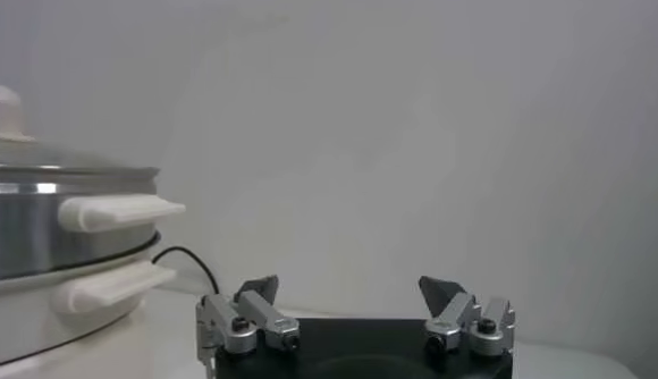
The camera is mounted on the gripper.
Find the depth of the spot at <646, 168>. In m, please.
About 0.473 m.
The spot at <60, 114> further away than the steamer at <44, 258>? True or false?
True.
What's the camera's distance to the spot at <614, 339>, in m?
About 0.495 m.
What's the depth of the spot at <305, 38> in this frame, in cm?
About 58.4 cm.
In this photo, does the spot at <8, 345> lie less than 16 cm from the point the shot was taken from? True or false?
False.
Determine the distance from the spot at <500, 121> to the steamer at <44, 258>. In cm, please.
About 52.4 cm.
